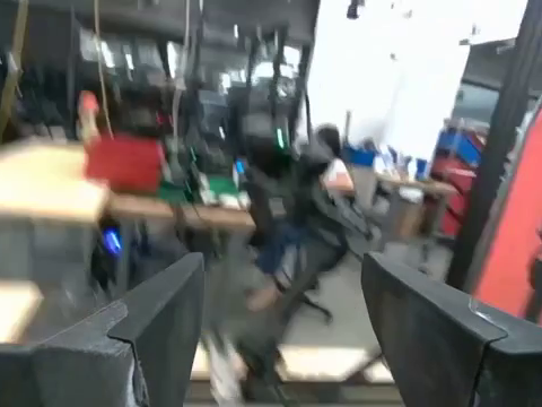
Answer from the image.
Checking the point at [175, 161] against the point at [419, 328], the farther from the camera turns out to be the point at [175, 161].
The camera's distance to the point at [200, 240] comes out to 245 centimetres.
The depth of the point at [466, 154] is 463 centimetres.
From the viewpoint of this photo, the point at [88, 222] is 162 centimetres away.
Seen from the camera, the point at [90, 196] lies at a depth of 192 centimetres.
